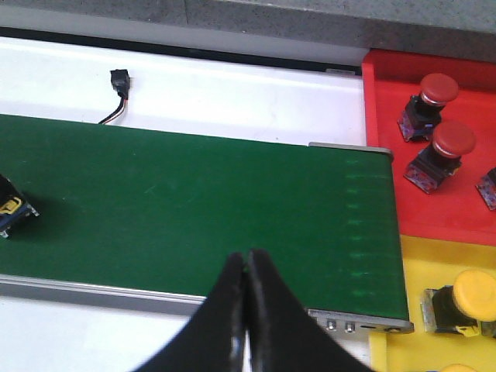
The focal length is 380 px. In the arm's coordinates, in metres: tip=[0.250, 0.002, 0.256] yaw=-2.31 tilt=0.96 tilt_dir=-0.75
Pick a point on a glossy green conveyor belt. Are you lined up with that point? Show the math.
Glossy green conveyor belt: at (145, 209)
Spot straight below the gripper: (253, 369)
Offset right in the image ≈ -0.087 m
Offset up in the image ≈ 0.119 m
Image right, in the arm's axes = (cos(yaw), sin(yaw)) = (cos(-2.31), sin(-2.31)) = (-0.674, -0.739)
Image up, in the arm's axes = (-sin(yaw), cos(yaw)) = (0.739, -0.674)
Move = offset right * image right + offset up * image up = -0.087 * (-0.674, -0.739) + 0.119 * (0.739, -0.674) = (0.147, -0.016) m
Target = tip + move = (0.250, 0.002) + (0.147, -0.016) = (0.397, -0.014) m
Length of the move = sqrt(0.147^2 + (-0.016)^2) = 0.148 m
Lined up (within 0.02 m)? 0.148 >= 0.02, so no
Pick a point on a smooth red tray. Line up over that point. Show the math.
Smooth red tray: at (453, 213)
Spot straight below the gripper: (253, 369)
Offset right in the image ≈ 0.212 m
Offset up in the image ≈ 0.151 m
Image right, in the arm's axes = (cos(yaw), sin(yaw)) = (cos(-2.31), sin(-2.31)) = (-0.674, -0.739)
Image up, in the arm's axes = (-sin(yaw), cos(yaw)) = (0.739, -0.674)
Move = offset right * image right + offset up * image up = 0.212 * (-0.674, -0.739) + 0.151 * (0.739, -0.674) = (-0.031, -0.258) m
Target = tip + move = (0.250, 0.002) + (-0.031, -0.258) = (0.219, -0.256) m
Length of the move = sqrt((-0.031)^2 + (-0.258)^2) = 0.260 m
Lined up before the move (within 0.02 m)? 0.260 >= 0.02, so no
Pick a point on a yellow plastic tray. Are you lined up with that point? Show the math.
Yellow plastic tray: at (432, 263)
Spot straight below the gripper: (253, 369)
Offset right in the image ≈ 0.174 m
Offset up in the image ≈ 0.098 m
Image right, in the arm's axes = (cos(yaw), sin(yaw)) = (cos(-2.31), sin(-2.31)) = (-0.674, -0.739)
Image up, in the arm's axes = (-sin(yaw), cos(yaw)) = (0.739, -0.674)
Move = offset right * image right + offset up * image up = 0.174 * (-0.674, -0.739) + 0.098 * (0.739, -0.674) = (-0.045, -0.195) m
Target = tip + move = (0.250, 0.002) + (-0.045, -0.195) = (0.205, -0.193) m
Length of the move = sqrt((-0.045)^2 + (-0.195)^2) = 0.200 m
Lined up (within 0.02 m)? 0.200 >= 0.02, so no
